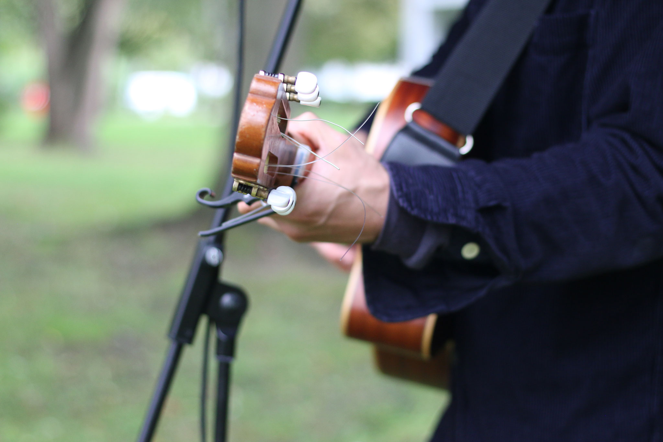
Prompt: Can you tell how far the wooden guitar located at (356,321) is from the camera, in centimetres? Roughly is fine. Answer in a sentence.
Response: It's 122 cm away.

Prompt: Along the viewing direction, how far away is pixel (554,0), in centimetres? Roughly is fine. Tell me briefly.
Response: Close to 101 cm.

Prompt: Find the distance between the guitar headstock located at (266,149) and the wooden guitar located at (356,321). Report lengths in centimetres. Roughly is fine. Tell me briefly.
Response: About 53 cm, straight-line.

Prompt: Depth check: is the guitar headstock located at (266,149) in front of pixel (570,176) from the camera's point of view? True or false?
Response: True.

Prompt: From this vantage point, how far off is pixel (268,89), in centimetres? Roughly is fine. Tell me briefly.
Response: Depth: 72 cm.

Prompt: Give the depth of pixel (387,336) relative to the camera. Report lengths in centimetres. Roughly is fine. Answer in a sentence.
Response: I'd estimate 121 cm.

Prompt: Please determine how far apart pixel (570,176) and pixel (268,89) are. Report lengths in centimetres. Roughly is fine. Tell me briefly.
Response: Just about 30 cm.

